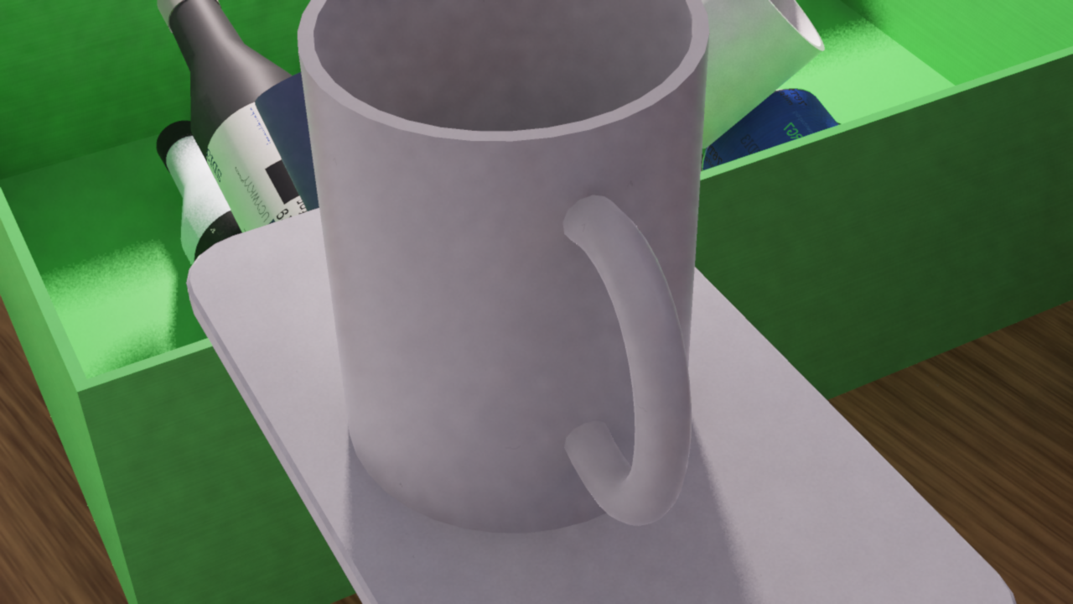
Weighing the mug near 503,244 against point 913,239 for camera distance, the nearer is the mug near 503,244.
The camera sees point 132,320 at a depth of 0.86 m.
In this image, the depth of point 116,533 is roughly 0.63 m.
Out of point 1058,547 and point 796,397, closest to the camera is point 796,397.
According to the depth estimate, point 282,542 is 0.67 m from the camera.
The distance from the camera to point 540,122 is 0.36 m.
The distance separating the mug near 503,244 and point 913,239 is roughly 0.51 m.
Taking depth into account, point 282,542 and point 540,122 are 0.37 m apart.
